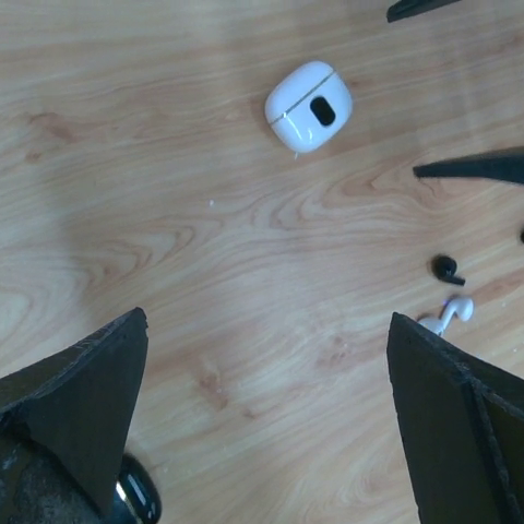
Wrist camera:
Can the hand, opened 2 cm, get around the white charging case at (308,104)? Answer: Nope
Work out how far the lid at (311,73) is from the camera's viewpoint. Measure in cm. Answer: The depth is 28.2 cm.
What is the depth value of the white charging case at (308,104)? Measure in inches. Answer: The depth is 11.1 in.
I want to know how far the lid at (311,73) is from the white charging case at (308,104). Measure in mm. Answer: Approximately 19 mm.
